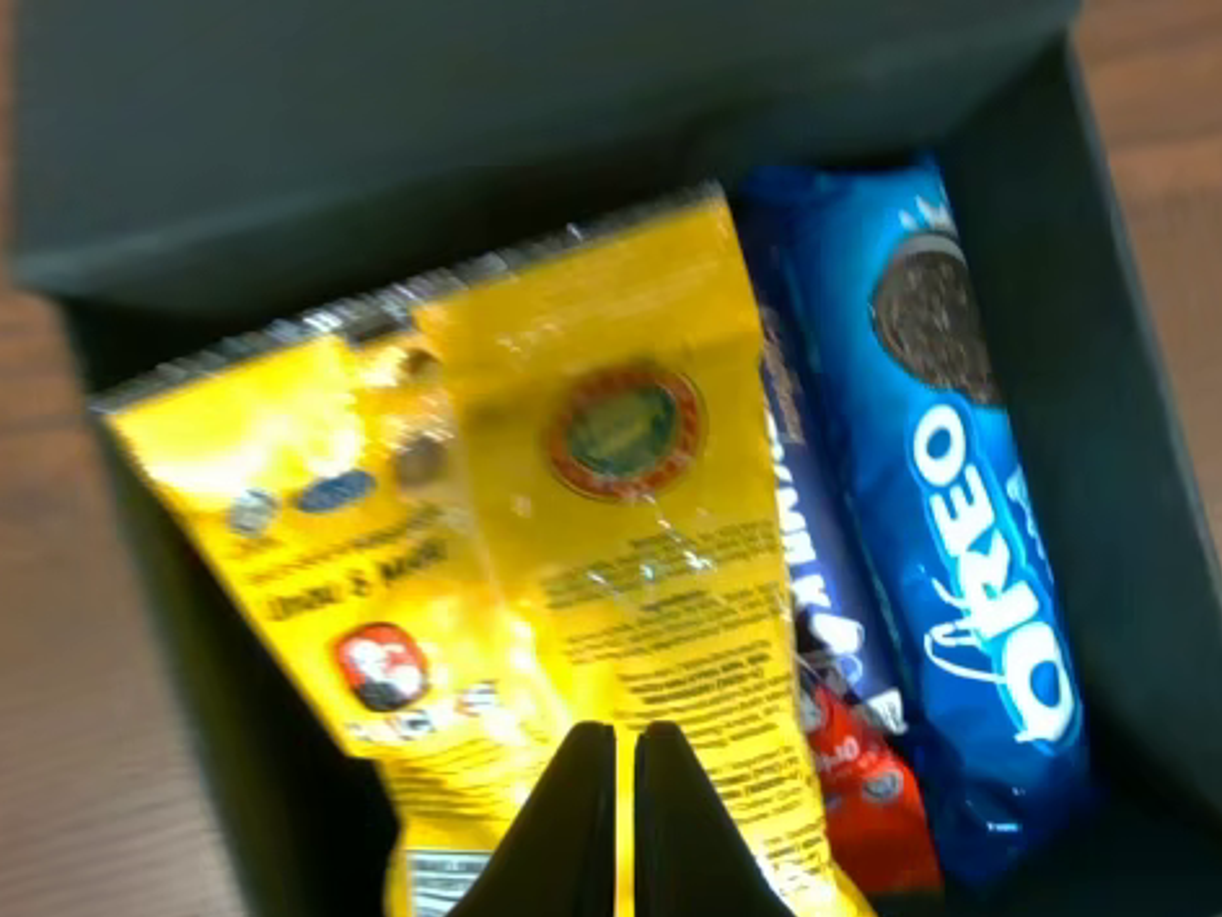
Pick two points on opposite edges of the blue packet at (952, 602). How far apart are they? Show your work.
Actual size ≈ 16.9 cm
Opposite edges: (831, 174), (1024, 852)
Size in pixels = √((1024 - 831)² + (852 - 174)²) = 705 px
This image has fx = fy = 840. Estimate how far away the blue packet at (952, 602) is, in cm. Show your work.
Depth = focal length × actual size / size in pixels = 840 × 16.9 / 705 = 20.1 cm
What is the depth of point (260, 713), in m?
0.170
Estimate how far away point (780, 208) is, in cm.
20.0
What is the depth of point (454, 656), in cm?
14.6
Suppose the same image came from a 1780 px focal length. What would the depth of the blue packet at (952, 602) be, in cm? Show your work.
Depth = focal length × actual size / size in pixels = 1780 × 16.9 / 705 = 42.7 cm
